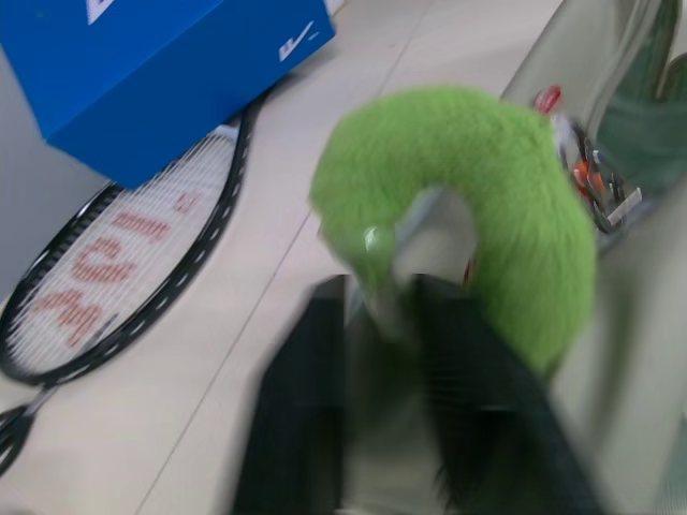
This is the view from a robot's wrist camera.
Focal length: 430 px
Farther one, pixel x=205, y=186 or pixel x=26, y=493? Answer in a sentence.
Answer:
Of the pair pixel x=205, y=186 and pixel x=26, y=493, the one farther out is pixel x=205, y=186.
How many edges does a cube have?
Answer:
A cube has 12 edges.
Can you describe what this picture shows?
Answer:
A dark gripper is at a curved, fuzzy green item above a pale tiled floor, with a racket and a blue box to the left and pale fabric to the right.
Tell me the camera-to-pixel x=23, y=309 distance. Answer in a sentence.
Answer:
Pixel x=23, y=309 has a depth from the camera of 45 cm.
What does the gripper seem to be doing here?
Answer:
Handling a fuzzy green item
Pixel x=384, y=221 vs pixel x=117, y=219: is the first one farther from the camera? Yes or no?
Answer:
no
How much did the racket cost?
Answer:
I can't tell the racket's price from this photo.
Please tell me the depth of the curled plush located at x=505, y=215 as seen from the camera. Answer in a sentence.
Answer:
The curled plush located at x=505, y=215 has a depth from the camera of 8 cm.
